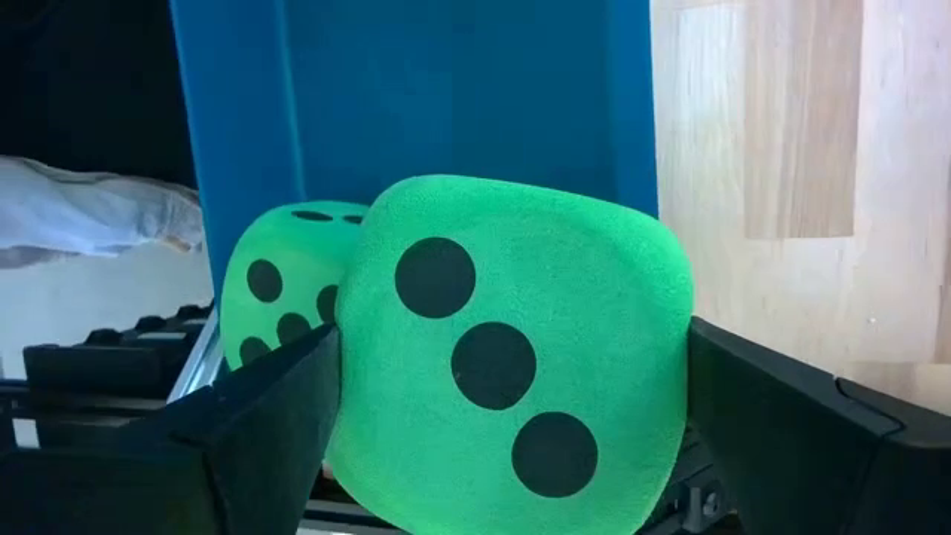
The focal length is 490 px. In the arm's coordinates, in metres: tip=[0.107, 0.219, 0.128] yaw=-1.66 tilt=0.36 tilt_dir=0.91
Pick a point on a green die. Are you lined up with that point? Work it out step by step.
Green die: pixel (513, 364)
Where the gripper would land: (519, 347)
Error right in the picture ≈ 0.001 m
Error up in the picture ≈ 0.000 m
Picture right, in the arm's axes = (cos(yaw), sin(yaw)) = (cos(-1.66), sin(-1.66)) = (-0.089, -0.996)
Picture up, in the arm's axes = (-sin(yaw), cos(yaw)) = (0.996, -0.089)
Move = error right × picture right + error up × picture up = 0.001 × (-0.089, -0.996) + 0.000 × (0.996, -0.089) = (0.000, -0.001) m
Goal = tip + move = (0.107, 0.219) + (0.000, -0.001) = (0.107, 0.218) m
Length of the move = √(0.000² + (-0.001)²) = 0.001 m
Lined up (within 0.02 m)? 0.001 < 0.02, so yes
